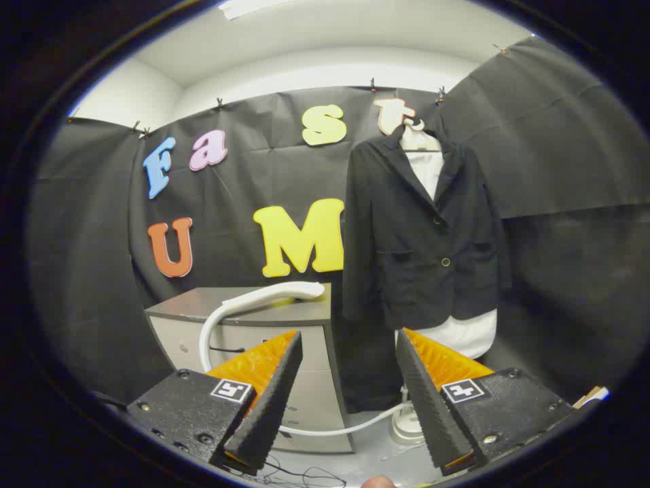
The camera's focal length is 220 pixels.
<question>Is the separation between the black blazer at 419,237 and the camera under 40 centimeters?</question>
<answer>no</answer>
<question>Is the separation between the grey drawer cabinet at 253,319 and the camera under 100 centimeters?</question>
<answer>yes</answer>
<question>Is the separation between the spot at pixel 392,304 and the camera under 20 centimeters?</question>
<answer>no</answer>
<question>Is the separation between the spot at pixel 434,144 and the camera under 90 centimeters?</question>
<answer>yes</answer>
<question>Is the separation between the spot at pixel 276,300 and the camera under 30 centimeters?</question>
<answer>no</answer>
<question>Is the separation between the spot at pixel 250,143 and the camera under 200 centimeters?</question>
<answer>yes</answer>
